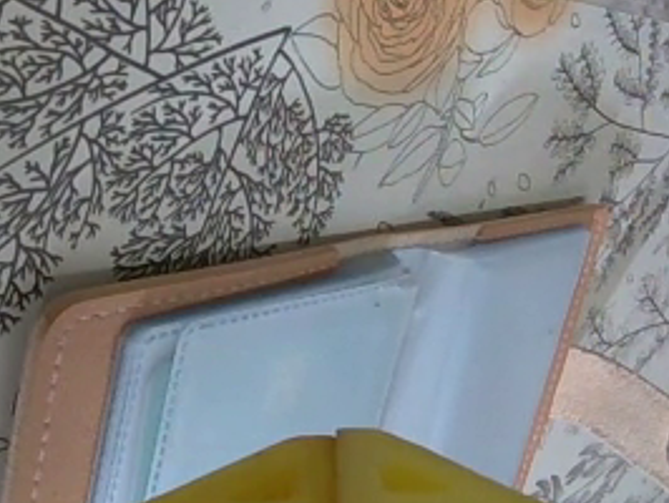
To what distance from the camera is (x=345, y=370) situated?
0.564 feet

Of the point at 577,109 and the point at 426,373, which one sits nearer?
the point at 426,373

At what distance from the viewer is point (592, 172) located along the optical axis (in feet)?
0.796

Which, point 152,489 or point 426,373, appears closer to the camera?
point 152,489

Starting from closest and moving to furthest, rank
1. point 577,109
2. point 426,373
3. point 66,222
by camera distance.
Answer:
point 66,222 < point 426,373 < point 577,109

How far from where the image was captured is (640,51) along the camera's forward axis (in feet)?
0.778

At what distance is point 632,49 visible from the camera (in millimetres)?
233

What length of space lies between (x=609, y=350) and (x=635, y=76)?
0.309 feet

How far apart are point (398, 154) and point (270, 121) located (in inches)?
1.43

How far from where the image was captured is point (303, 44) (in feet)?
0.486

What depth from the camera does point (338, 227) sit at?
17.4 cm

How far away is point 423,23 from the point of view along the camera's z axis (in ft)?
0.552

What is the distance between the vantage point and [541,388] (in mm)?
247

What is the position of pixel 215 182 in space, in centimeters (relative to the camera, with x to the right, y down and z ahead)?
(-1.8, -1.1, 14.6)

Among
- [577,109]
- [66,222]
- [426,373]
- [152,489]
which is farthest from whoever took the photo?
[577,109]

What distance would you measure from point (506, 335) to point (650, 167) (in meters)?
0.083

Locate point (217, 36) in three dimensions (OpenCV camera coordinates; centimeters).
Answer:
(-1.6, -3.0, 13.4)

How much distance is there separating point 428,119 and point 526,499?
0.110 meters

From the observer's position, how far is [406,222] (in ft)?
0.623

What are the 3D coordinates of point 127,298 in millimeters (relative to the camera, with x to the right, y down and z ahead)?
(-28, 6, 134)

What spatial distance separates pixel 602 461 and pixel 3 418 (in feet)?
0.803

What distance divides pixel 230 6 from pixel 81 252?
1.55 inches

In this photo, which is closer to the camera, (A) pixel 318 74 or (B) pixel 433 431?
(A) pixel 318 74
